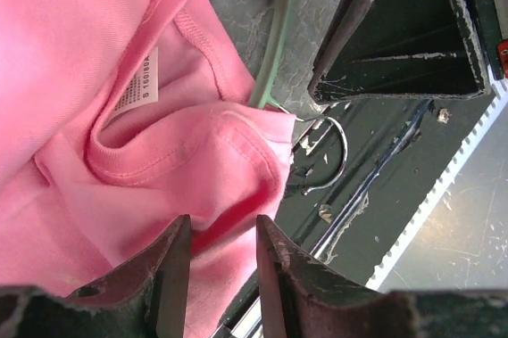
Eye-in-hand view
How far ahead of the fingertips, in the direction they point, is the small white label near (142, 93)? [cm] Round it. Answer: About 5 centimetres
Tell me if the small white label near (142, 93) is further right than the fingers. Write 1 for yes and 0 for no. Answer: 0
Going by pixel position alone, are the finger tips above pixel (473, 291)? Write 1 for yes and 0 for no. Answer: 1
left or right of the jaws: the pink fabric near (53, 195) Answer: Left
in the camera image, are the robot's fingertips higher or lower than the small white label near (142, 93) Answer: Lower
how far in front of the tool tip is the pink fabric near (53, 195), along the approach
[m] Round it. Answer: About 0.02 metres
